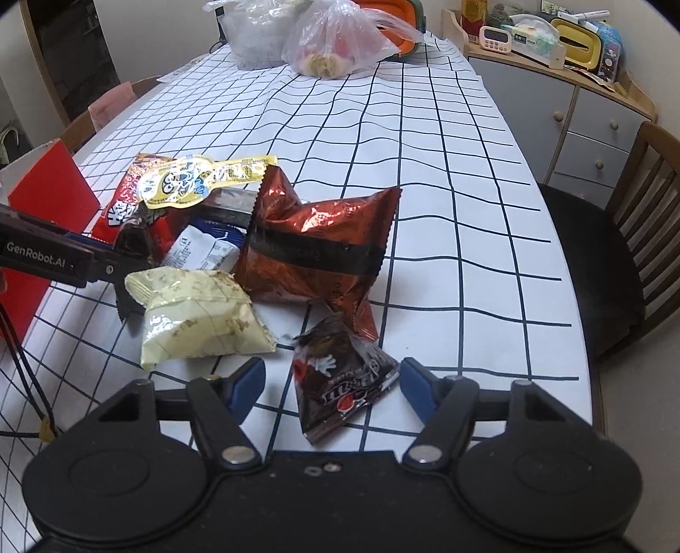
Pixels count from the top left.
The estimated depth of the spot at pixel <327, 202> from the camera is 6.3 inches.
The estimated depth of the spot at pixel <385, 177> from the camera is 10.4 inches.
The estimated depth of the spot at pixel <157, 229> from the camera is 8.4 inches.
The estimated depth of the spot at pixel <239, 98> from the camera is 17.0 inches.
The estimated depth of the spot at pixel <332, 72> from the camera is 16.9 inches.
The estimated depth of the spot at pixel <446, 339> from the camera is 6.9 inches.
